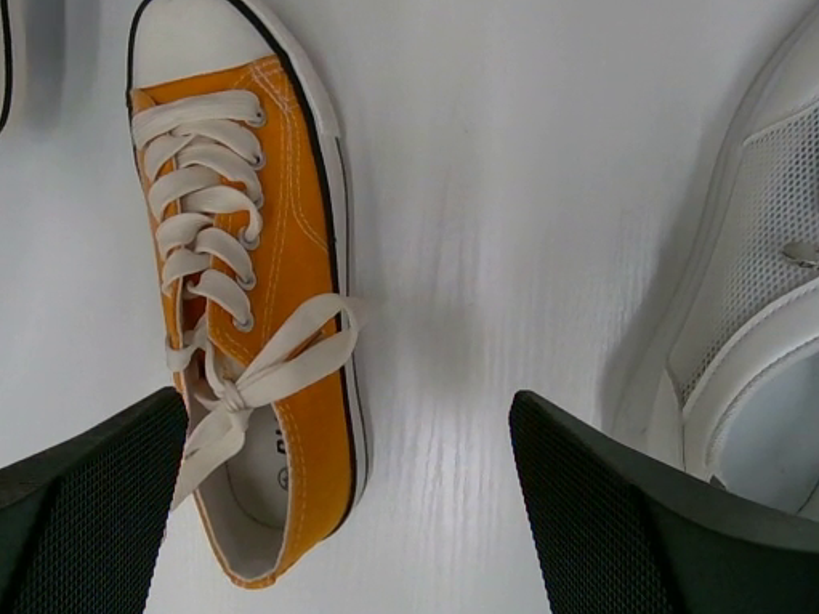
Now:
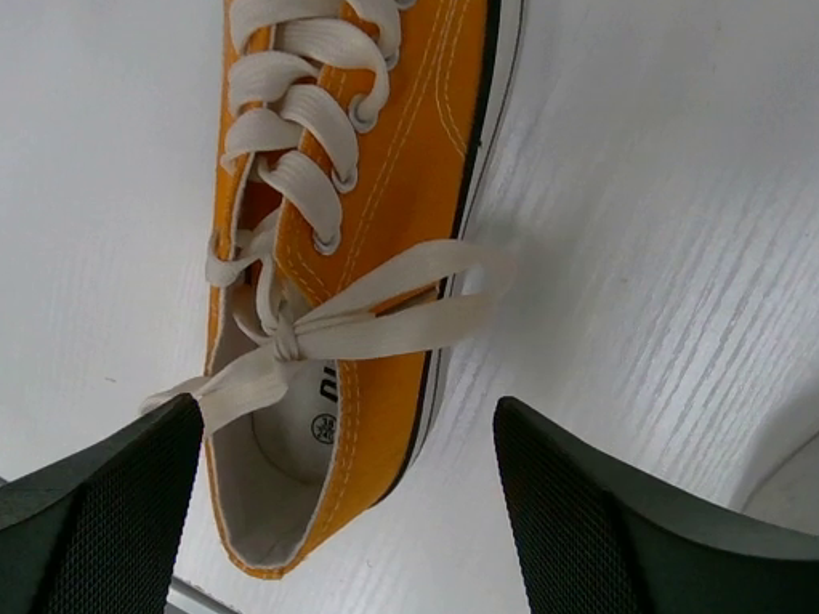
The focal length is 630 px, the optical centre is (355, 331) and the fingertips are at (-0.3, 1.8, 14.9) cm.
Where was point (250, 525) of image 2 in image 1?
[245, 558]
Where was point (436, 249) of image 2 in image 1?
[314, 303]
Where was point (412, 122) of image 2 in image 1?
[284, 236]
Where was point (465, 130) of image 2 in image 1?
[322, 232]
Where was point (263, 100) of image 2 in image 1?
[181, 244]
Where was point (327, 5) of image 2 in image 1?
[209, 179]
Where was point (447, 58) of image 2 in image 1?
[296, 192]
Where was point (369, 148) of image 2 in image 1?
[258, 258]
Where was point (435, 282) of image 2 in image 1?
[321, 327]
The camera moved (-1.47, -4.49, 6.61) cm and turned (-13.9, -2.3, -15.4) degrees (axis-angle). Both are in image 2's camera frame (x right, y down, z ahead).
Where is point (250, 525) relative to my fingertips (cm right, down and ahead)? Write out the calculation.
In image 1: (245, 558)
Lens distortion: small
Corrected for the turn = (245, 558) rotated by (13.9, 2.3, 15.4) degrees = (242, 366)
Parallax in y = 366 − 525 = -159 px
Pixels from centre = 366 − 331 = 35 px
Depth = (focal length × move down − pixels from centre × move ahead) / parallax = (630 × (-4.49) − 35 × 6.61) / (-159) = (-2828.7 − 231.35) / (-159) = -3060.05 / (-159) = 19.2 cm
Right of the camera = (x − centre x) × depth / focal length = (250 − 355) × 19.2 / 630 = -3.2 cm
Down from the camera = (y − centre y) × depth / focal length = (525 − 331) × 19.2 / 630 = 5.9 cm
Offset = (right, down, depth) − fingertips = (-3.2, 5.9, 19.2) − (-0.3, 1.8, 14.9) = (-2.9, 4.1, 4.3) cm
Is that point where the fingertips would close? no
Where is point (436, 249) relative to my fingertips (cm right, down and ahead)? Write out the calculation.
In image 1: (314, 303)
Lens distortion: small
Corrected for the turn = (314, 303) rotated by (13.9, 2.3, 15.4) degrees = (368, 140)
Parallax in y = 140 − 249 = -109 px
Pixels from centre = 140 − 331 = -191 px
Depth = (focal length × move down − pixels from centre × move ahead) / parallax = (630 × (-4.49) − (-191) × 6.61) / (-109) = (-2828.7 − (-1262.51)) / (-109) = -1566.19 / (-109) = 14.4 cm
Right of the camera = (x − centre x) × depth / focal length = (436 − 355) × 14.4 / 630 = 1.9 cm
Down from the camera = (y − centre y) × depth / focal length = (249 − 331) × 14.4 / 630 = -1.9 cm
Offset = (right, down, depth) − fingertips = (1.9, -1.9, 14.4) − (-0.3, 1.8, 14.9) = (2.2, -3.7, -0.5) cm
Is that point where the fingertips would close? no
